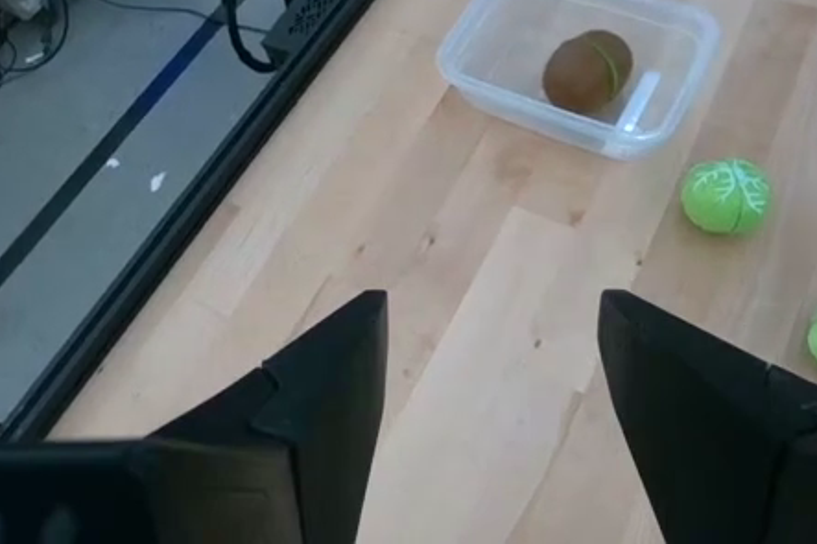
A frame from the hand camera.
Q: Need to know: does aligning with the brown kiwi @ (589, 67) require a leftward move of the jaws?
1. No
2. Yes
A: 1. No
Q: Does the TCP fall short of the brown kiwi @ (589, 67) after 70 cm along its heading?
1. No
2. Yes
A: 1. No
